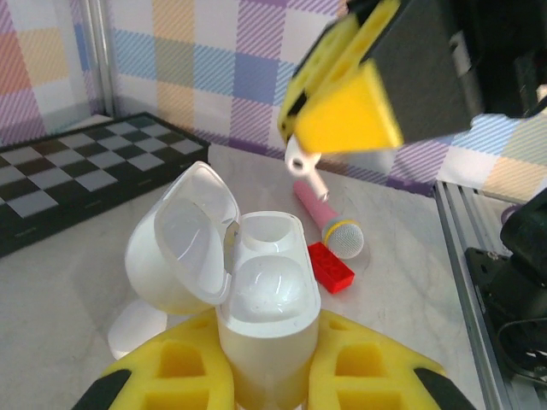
What's the distance between the pink stick at pixel [329, 224] and the red block at pixel [329, 267]? Measured point to point, the pink stick at pixel [329, 224] and the red block at pixel [329, 267] are 6.4 cm apart.
Give the depth of the red block at pixel [329, 267] relative to the camera. The range from the camera to the red block at pixel [329, 267] is 39.7 cm.
Which is closer to where the photo was taken from, the pink stick at pixel [329, 224] or the spot at [51, 127]? Of the pink stick at pixel [329, 224] and the spot at [51, 127], the camera is closer to the pink stick at pixel [329, 224].
What depth does the camera see the spot at [278, 145] at? The camera sees the spot at [278, 145] at a depth of 72.8 cm.
